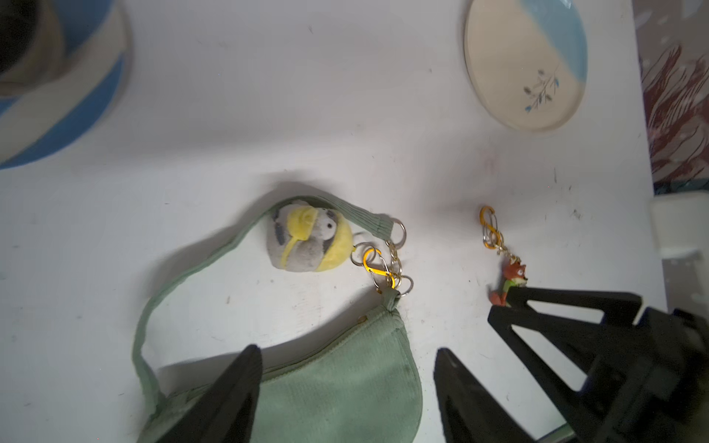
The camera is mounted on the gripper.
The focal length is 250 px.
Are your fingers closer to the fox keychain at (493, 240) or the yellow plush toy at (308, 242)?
yellow plush toy

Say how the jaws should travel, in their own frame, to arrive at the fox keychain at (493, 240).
Right 188 millimeters, down 86 millimeters, forward 214 millimeters

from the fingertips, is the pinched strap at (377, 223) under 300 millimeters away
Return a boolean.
True

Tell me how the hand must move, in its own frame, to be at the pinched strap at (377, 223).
Right 31 millimeters, down 46 millimeters, forward 185 millimeters

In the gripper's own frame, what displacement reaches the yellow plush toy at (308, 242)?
Left 34 millimeters, down 22 millimeters, forward 110 millimeters

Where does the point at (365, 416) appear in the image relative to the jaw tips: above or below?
Below

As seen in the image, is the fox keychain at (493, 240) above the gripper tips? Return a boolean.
True

